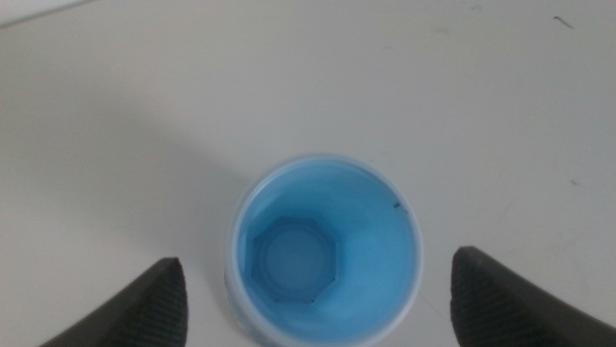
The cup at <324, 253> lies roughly 11 cm from the fingertips.
